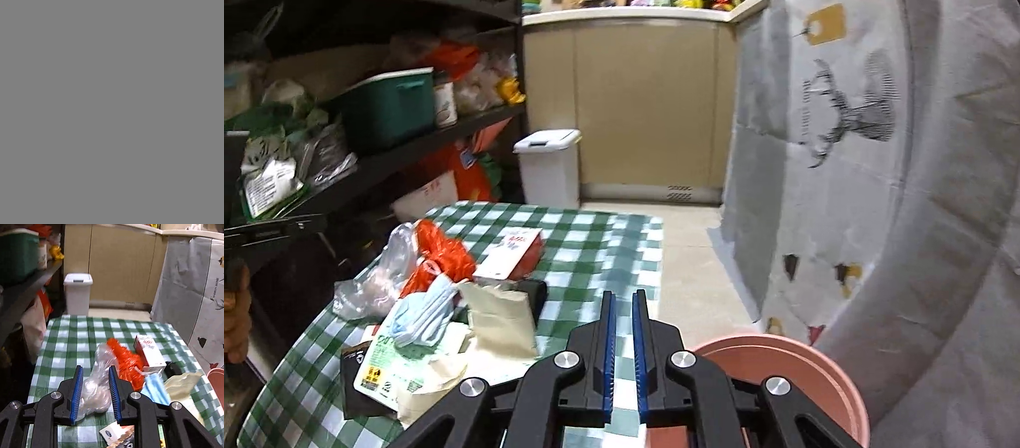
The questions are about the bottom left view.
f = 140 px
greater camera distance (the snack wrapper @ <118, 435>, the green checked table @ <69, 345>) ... green checked table
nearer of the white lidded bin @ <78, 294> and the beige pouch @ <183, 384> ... beige pouch
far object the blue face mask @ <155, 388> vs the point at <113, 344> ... point at <113, 344>
